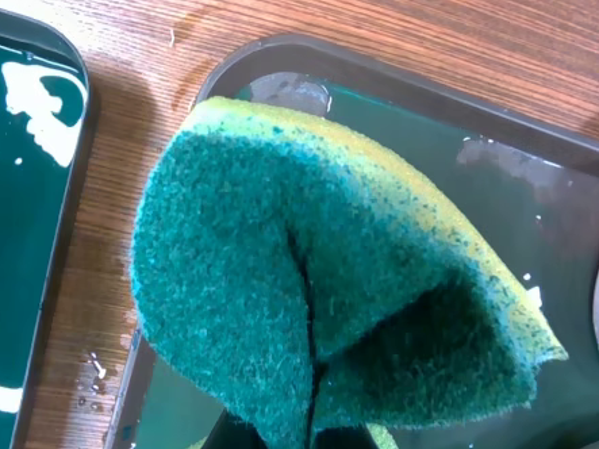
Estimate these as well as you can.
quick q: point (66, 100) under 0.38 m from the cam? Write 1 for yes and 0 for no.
1

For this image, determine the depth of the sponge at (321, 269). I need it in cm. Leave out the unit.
6.5

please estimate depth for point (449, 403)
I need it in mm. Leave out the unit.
63

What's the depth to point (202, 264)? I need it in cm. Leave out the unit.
6.6

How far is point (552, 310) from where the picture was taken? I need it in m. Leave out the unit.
0.260

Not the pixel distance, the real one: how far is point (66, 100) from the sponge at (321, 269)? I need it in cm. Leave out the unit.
19.4

